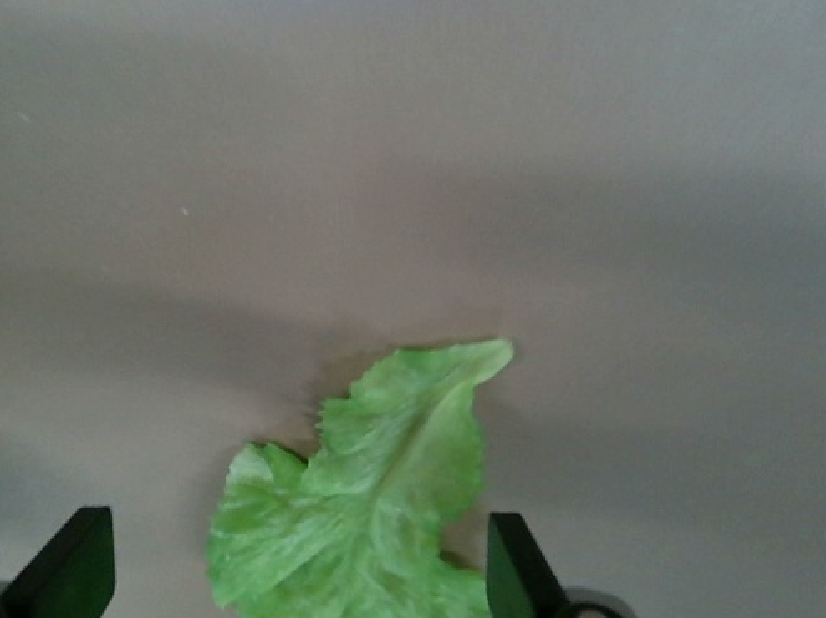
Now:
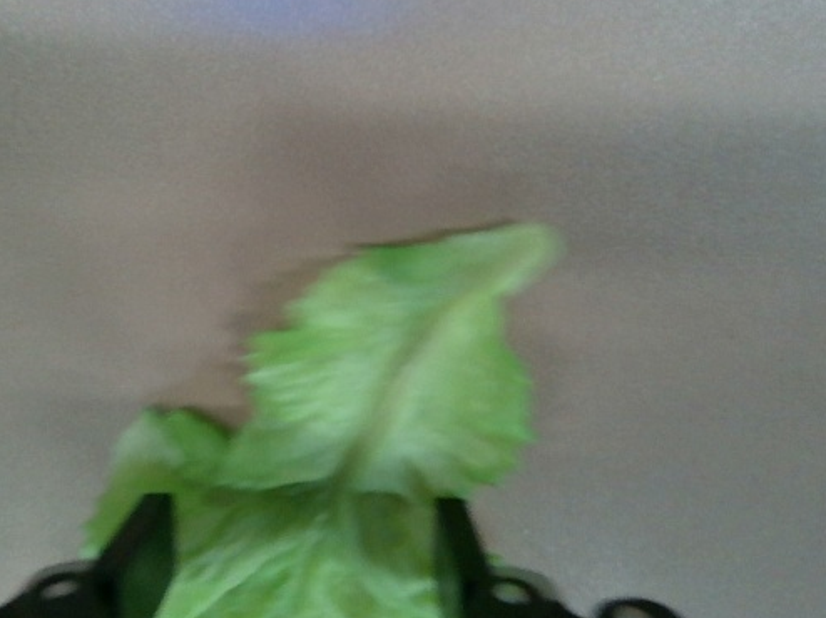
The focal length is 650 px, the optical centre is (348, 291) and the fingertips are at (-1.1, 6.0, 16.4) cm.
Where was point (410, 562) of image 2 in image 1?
[422, 551]
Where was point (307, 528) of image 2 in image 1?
[353, 525]
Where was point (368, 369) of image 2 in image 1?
[395, 425]
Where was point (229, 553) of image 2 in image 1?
[301, 539]
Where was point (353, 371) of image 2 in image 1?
[386, 425]
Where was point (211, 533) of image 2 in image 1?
[289, 523]
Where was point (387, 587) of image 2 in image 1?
[409, 568]
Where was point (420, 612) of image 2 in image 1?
[434, 587]
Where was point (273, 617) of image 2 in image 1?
[333, 586]
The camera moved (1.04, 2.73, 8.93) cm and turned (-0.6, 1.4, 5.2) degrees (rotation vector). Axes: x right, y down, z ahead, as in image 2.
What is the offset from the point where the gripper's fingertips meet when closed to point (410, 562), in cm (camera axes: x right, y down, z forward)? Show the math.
Same point in image 1: (422, 551)
Lens distortion: small
Corrected for the turn = (422, 551) rotated by (0.6, -1.4, -5.2) degrees = (428, 535)
Parallax in y = 535 - 562 = -27 px
Pixels from centre = 535 - 291 = 244 px
Depth = (focal length × move down - pixels from centre × move ahead) / parallax = (650 × 2.73 - 244 × 8.93) / (-27) = (1774.5 - 2178.92) / (-27) = -404.42 / (-27) = 15.0 cm
Right of the camera = (x - centre x) × depth / focal length = (410 - 348) × 15.0 / 650 = 1.4 cm
Down from the camera = (y - centre y) × depth / focal length = (562 - 291) × 15.0 / 650 = 6.3 cm
Offset = (right, down, depth) - fingertips = (1.4, 6.3, 15.0) - (-1.1, 6.0, 16.4) = (2.5, 0.3, -1.4) cm
Is that point where the fingertips would close? maybe
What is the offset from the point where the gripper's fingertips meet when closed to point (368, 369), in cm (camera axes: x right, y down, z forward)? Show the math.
Same point in image 1: (395, 425)
Lens distortion: small
Corrected for the turn = (395, 425) rotated by (0.6, -1.4, -5.2) degrees = (391, 414)
Parallax in y = 414 - 369 = 45 px
Pixels from centre = 414 - 291 = 123 px
Depth = (focal length × move down - pixels from centre × move ahead) / parallax = (650 × 2.73 - 123 × 8.93) / 45 = (1774.5 - 1098.39) / 45 = 676.11 / 45 = 15.0 cm
Right of the camera = (x - centre x) × depth / focal length = (368 - 348) × 15.0 / 650 = 0.5 cm
Down from the camera = (y - centre y) × depth / focal length = (369 - 291) × 15.0 / 650 = 1.8 cm
Offset = (right, down, depth) - fingertips = (0.5, 1.8, 15.0) - (-1.1, 6.0, 16.4) = (1.6, -4.2, -1.4) cm
Is that point where the fingertips would close? no
